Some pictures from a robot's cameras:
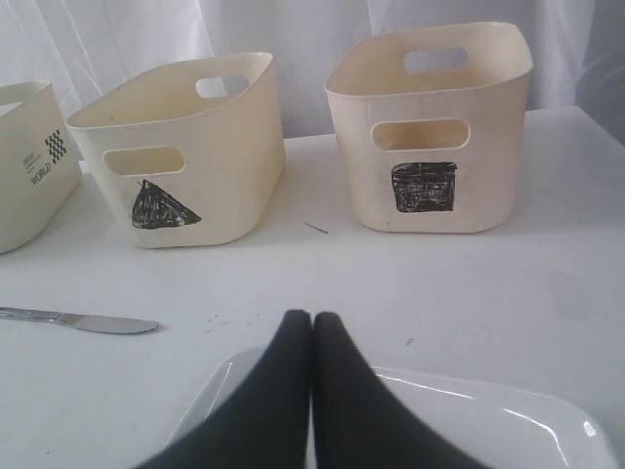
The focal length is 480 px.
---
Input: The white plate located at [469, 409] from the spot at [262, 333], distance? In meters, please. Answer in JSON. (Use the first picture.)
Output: {"answer_m": 0.182}
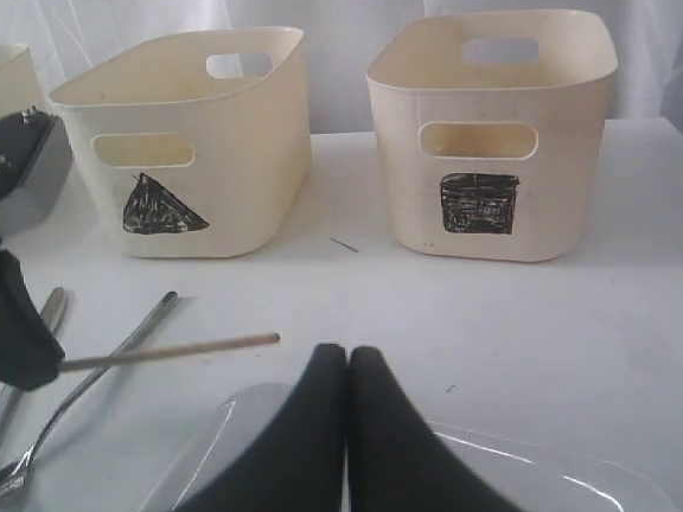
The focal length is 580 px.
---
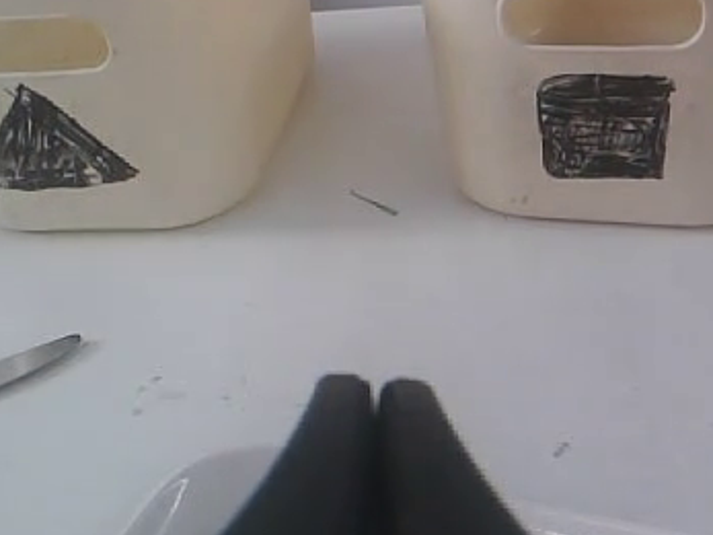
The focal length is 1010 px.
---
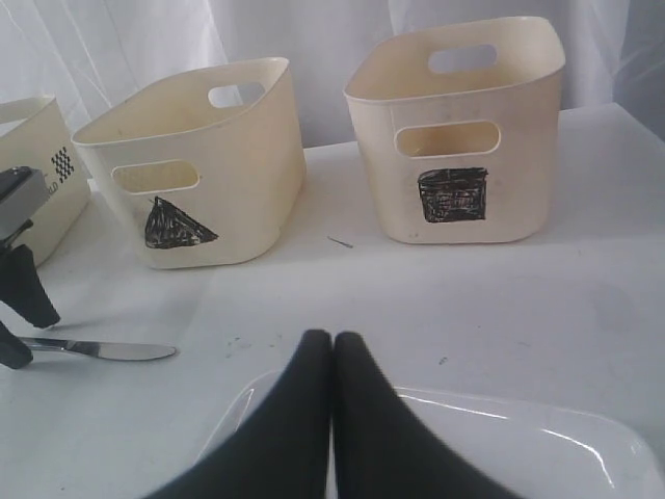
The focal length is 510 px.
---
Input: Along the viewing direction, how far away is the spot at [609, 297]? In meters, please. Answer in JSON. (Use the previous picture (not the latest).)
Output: {"answer_m": 0.462}
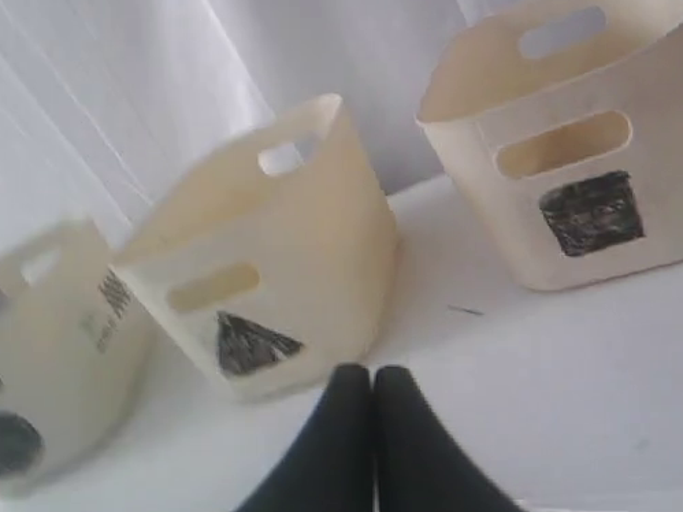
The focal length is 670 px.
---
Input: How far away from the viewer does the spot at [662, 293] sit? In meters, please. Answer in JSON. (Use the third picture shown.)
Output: {"answer_m": 0.459}
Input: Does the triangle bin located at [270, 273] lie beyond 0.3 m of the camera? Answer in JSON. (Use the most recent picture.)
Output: {"answer": true}
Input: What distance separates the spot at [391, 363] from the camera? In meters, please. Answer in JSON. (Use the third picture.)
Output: {"answer_m": 0.448}
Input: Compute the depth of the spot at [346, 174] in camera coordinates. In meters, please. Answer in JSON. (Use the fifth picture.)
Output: {"answer_m": 0.580}
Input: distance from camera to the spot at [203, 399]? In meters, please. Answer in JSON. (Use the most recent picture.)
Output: {"answer_m": 0.636}
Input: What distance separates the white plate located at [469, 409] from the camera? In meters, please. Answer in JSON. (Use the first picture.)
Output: {"answer_m": 0.326}
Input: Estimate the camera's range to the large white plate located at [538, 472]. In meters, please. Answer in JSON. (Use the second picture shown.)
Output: {"answer_m": 0.285}
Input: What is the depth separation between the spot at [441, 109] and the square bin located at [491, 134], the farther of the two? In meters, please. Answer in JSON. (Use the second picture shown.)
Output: {"answer_m": 0.211}
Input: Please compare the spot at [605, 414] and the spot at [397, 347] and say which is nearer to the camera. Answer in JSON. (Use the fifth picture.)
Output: {"answer": "spot at [605, 414]"}
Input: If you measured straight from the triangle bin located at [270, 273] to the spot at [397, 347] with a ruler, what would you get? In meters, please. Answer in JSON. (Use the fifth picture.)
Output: {"answer_m": 0.122}
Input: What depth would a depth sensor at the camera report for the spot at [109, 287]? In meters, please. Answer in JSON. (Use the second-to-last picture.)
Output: {"answer_m": 0.582}
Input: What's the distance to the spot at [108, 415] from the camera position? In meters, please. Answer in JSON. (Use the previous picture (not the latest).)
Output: {"answer_m": 0.412}
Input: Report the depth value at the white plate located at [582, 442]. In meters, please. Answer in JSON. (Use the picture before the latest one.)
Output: {"answer_m": 0.307}
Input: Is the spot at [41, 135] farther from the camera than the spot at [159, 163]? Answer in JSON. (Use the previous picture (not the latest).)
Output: {"answer": true}
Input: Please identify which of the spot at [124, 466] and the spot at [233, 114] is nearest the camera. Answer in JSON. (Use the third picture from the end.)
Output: {"answer": "spot at [124, 466]"}
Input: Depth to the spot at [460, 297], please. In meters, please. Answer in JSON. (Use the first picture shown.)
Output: {"answer_m": 0.419}
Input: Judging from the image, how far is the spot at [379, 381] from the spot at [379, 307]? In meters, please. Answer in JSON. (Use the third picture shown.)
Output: {"answer_m": 0.052}
